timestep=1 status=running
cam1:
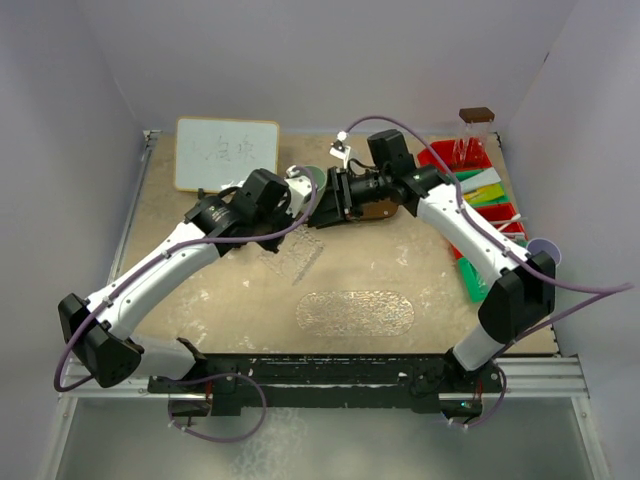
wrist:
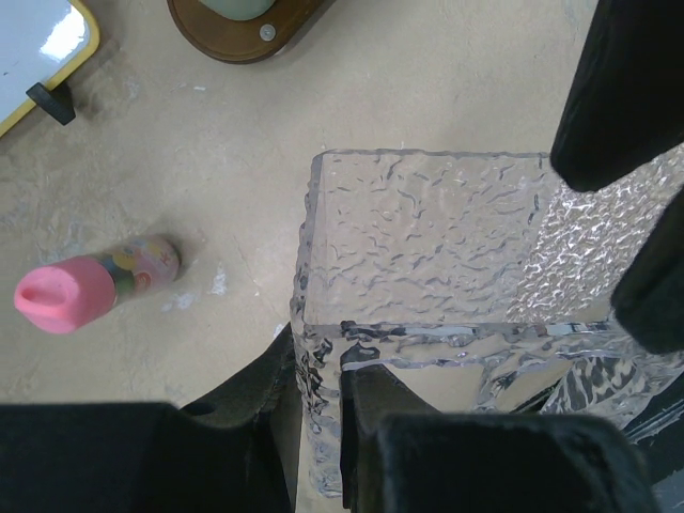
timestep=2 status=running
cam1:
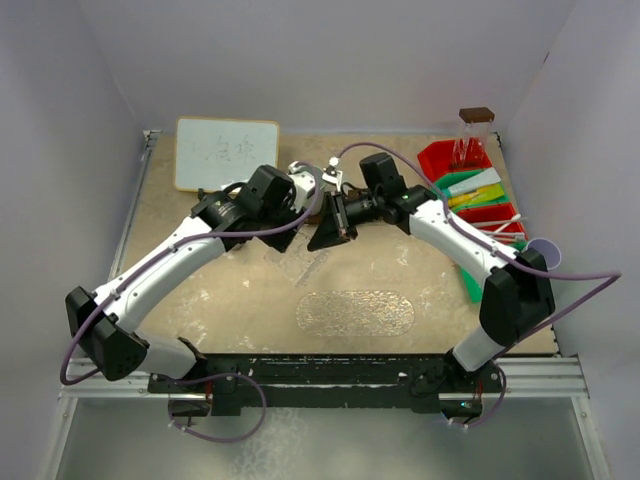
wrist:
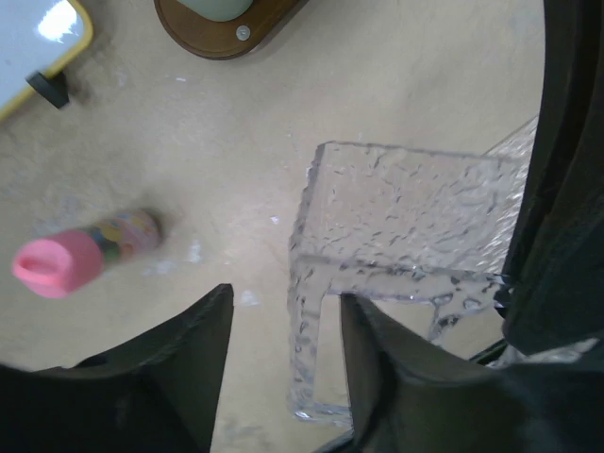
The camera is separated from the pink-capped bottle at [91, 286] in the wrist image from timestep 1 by 246 millimeters.
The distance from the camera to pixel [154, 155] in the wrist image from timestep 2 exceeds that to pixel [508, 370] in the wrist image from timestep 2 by 309 millimeters.
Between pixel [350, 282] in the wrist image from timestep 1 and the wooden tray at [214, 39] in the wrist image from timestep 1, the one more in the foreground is pixel [350, 282] in the wrist image from timestep 1.
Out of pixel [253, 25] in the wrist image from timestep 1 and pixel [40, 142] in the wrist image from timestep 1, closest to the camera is pixel [253, 25] in the wrist image from timestep 1.
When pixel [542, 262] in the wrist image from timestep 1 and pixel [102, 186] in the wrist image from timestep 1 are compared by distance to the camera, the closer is pixel [542, 262] in the wrist image from timestep 1.
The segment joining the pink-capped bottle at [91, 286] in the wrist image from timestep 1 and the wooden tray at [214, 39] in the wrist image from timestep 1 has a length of 191 millimeters.
